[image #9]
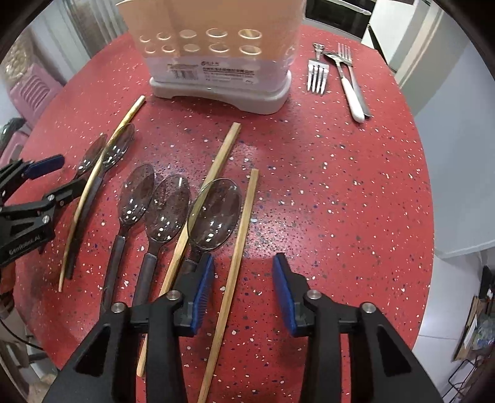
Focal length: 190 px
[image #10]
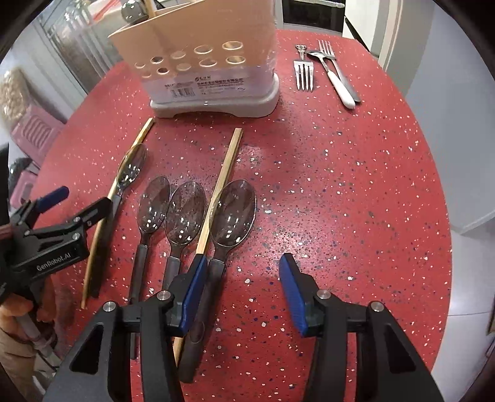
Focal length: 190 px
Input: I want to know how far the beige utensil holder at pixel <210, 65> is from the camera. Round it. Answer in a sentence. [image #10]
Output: From the lens, the beige utensil holder at pixel <210, 65> is about 13 centimetres away.
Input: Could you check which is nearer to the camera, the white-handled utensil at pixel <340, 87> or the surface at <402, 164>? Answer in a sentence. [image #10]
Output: Depth-wise, of the white-handled utensil at pixel <340, 87> and the surface at <402, 164>, the nearer is the surface at <402, 164>.
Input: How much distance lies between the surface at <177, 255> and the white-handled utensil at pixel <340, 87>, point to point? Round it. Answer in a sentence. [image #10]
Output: As the crow flies, the surface at <177, 255> to the white-handled utensil at pixel <340, 87> is 26 centimetres.
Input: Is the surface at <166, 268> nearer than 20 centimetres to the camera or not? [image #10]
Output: Yes.
